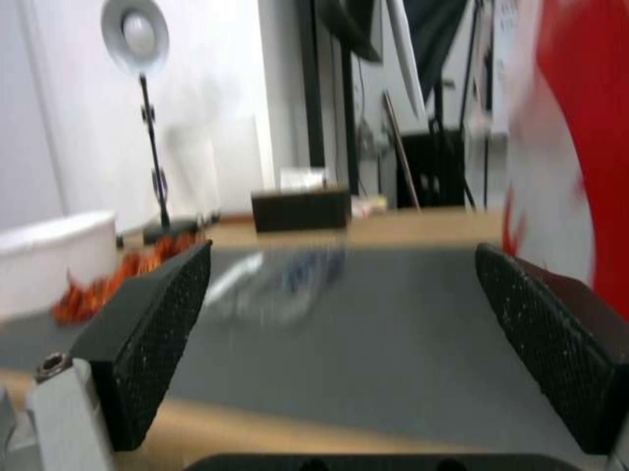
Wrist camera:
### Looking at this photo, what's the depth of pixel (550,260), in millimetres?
281 mm

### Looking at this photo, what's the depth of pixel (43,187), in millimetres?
1102 mm

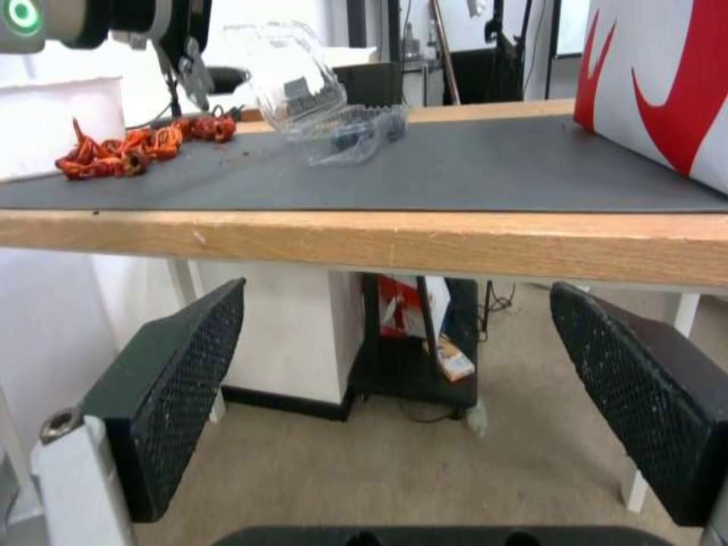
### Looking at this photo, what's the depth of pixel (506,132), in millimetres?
476 mm

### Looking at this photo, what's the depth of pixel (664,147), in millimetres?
276 mm

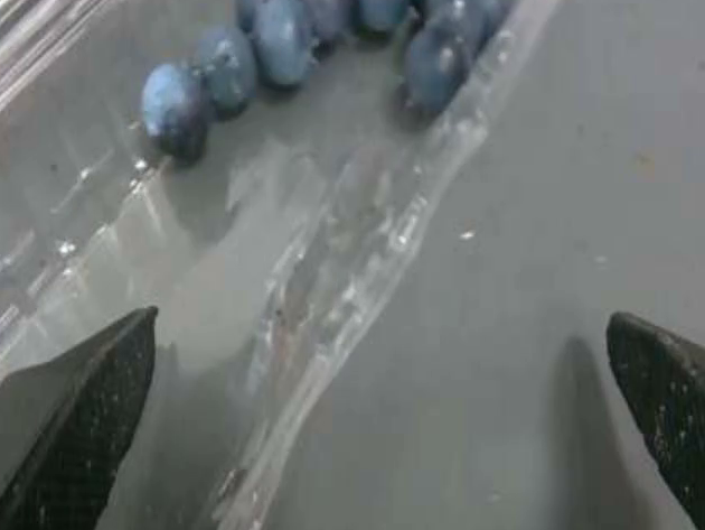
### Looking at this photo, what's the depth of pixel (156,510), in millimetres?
109 mm

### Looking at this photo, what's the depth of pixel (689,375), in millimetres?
92 mm

